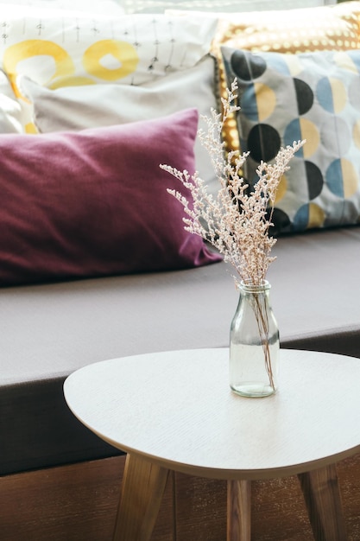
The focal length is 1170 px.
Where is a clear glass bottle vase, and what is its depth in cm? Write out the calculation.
Location: (254, 343)
Edge pixels: (254, 285), (254, 397)
Size in pixels = 397 - 285 = 112 px
True size ≈ 13.9 cm
Distance from the camera = focal length · true size / size in pixels = 1170 · 13.9 / 112 = 145.2 cm
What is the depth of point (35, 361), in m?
1.65
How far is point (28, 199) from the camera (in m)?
2.00
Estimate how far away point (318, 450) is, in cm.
134.1
